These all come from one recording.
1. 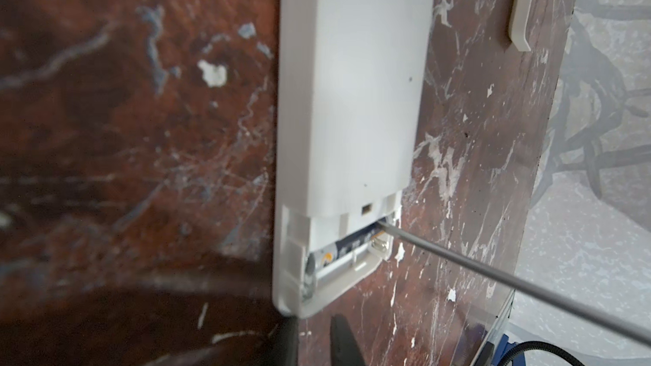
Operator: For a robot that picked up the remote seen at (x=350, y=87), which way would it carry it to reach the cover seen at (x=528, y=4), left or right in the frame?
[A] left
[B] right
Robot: [B] right
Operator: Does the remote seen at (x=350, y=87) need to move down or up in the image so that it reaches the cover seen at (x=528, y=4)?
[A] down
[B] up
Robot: [B] up
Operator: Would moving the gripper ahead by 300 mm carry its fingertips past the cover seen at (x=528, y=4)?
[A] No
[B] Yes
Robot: [B] Yes
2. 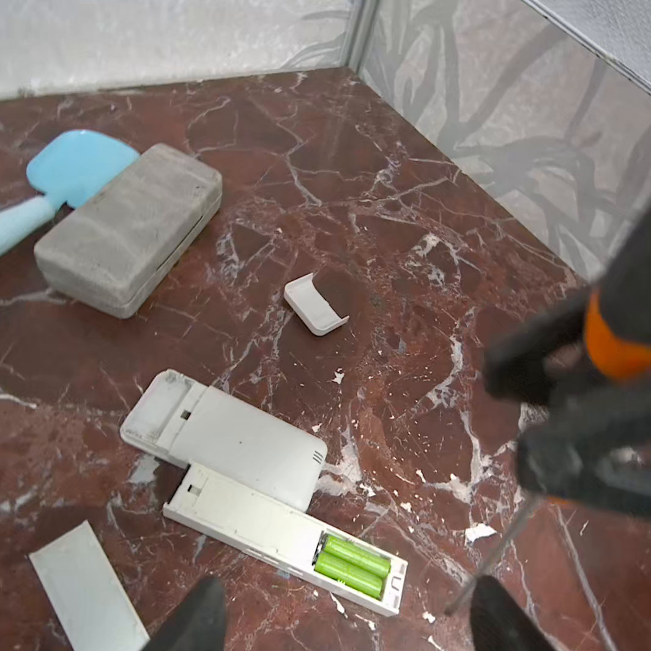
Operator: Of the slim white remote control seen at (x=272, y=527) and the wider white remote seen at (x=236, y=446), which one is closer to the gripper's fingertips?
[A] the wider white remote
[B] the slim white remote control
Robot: [B] the slim white remote control
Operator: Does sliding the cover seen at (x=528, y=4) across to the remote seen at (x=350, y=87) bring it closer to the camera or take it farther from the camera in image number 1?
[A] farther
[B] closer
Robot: [B] closer
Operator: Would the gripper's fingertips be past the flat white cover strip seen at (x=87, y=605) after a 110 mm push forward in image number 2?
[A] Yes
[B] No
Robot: [A] Yes
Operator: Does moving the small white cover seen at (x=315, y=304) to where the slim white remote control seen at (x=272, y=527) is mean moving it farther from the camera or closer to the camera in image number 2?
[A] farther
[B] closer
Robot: [B] closer
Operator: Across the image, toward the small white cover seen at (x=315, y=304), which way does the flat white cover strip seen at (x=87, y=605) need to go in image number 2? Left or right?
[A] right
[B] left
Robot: [A] right
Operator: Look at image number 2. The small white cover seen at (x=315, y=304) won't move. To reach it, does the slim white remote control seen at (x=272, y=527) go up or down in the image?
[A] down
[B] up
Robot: [B] up
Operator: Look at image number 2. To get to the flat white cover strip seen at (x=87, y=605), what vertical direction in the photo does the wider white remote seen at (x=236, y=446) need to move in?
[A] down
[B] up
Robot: [A] down
